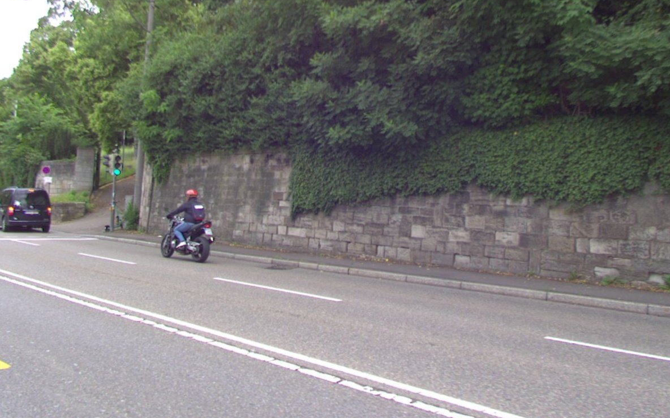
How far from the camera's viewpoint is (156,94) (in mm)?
17996

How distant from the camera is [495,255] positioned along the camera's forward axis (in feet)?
38.1

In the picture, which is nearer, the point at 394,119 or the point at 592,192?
the point at 592,192

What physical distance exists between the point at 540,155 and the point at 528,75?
1.53 metres

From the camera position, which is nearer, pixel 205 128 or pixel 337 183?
pixel 337 183

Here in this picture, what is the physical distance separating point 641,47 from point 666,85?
90cm

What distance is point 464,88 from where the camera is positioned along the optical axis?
38.0ft

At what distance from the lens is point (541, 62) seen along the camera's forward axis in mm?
10528

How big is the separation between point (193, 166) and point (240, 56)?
5.04 metres

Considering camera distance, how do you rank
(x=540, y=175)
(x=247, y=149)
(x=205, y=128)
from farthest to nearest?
(x=205, y=128) > (x=247, y=149) > (x=540, y=175)

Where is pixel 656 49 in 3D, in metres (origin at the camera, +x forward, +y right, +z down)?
(8.95, 5.07, -2.45)

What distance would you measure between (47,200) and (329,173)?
14.0 m

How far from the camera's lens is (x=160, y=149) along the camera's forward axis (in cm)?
2076

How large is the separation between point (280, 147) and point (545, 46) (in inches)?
314

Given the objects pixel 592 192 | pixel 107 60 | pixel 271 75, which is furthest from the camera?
pixel 107 60

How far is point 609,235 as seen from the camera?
1028 cm

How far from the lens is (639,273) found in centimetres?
991

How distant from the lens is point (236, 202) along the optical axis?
17.5 metres

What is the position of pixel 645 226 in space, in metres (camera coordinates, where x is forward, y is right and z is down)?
(9.90, 5.32, 0.28)

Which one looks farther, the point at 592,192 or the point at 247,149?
the point at 247,149

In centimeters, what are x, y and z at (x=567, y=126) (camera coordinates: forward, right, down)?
(1060, 433, -151)

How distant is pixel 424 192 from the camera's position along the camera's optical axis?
1283cm

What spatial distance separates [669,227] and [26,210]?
21.3 metres
